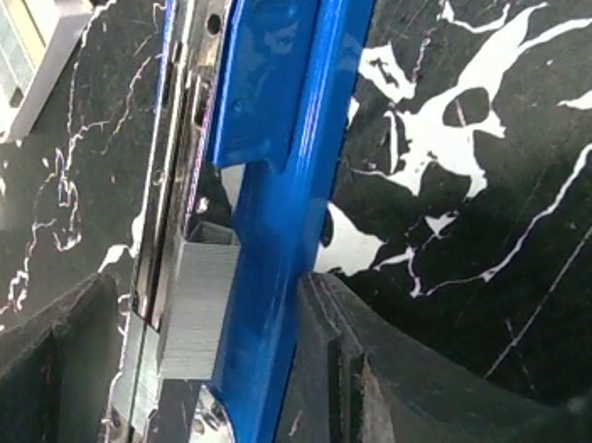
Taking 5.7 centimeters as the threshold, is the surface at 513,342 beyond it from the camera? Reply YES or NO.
YES

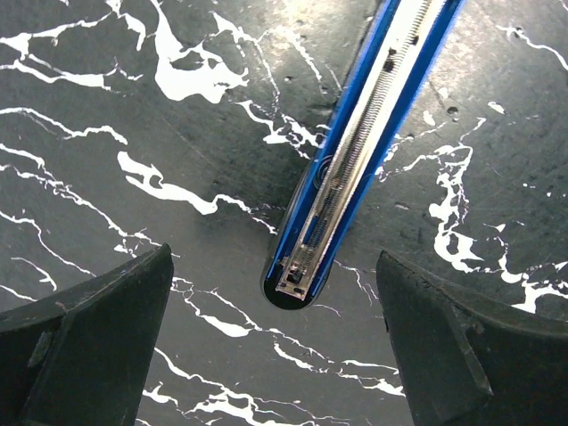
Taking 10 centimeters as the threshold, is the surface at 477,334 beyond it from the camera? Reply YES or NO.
NO

